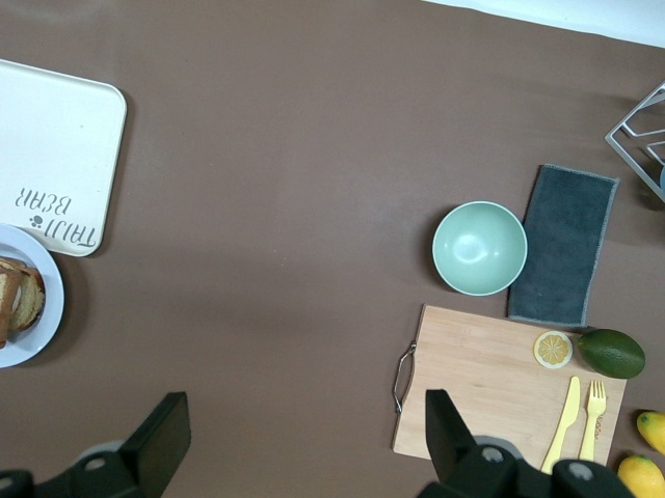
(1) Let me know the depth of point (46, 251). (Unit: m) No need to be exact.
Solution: 0.59
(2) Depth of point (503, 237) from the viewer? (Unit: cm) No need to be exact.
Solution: 58
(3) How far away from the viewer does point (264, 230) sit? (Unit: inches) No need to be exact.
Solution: 24
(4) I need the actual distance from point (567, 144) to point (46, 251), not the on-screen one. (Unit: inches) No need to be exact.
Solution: 31
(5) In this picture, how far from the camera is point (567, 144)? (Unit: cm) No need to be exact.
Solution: 60
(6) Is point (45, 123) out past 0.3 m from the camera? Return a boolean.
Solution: True
